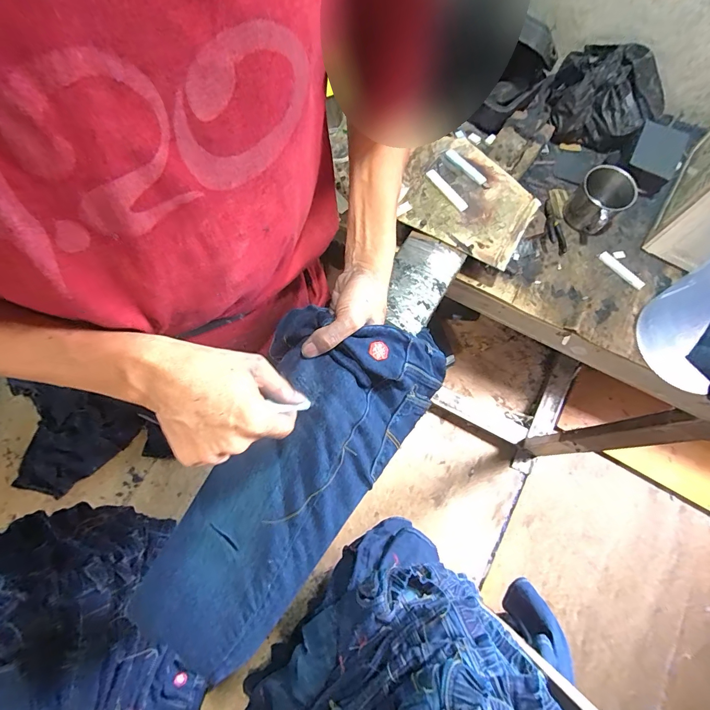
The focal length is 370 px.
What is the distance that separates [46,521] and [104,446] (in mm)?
656

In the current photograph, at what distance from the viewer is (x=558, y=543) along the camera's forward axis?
4.176ft

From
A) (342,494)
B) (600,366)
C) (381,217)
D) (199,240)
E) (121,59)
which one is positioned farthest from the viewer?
(600,366)

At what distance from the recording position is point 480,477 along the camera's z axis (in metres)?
1.335

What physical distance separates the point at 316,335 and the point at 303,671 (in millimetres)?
788

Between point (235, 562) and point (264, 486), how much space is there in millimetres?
109

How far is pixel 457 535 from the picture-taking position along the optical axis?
1.278 metres

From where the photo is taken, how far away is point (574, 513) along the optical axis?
1286 mm

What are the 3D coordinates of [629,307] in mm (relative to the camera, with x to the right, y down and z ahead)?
(446, -77, 609)

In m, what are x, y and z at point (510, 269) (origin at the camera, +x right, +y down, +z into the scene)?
(0.261, -0.143, 0.628)

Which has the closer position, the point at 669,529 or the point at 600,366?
the point at 600,366

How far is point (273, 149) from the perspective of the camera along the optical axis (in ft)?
0.835

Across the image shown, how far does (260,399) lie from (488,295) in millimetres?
457

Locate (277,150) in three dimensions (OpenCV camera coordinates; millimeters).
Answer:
(-53, -141, 258)

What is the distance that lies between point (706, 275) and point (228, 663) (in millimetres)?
860

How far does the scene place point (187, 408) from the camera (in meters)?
0.293

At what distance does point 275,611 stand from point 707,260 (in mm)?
791

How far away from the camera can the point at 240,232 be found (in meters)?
0.284

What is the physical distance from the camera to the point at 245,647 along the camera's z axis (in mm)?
432

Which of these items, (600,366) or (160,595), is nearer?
(160,595)

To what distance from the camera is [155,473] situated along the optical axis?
140.4cm

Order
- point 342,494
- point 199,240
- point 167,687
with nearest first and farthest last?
point 199,240
point 342,494
point 167,687
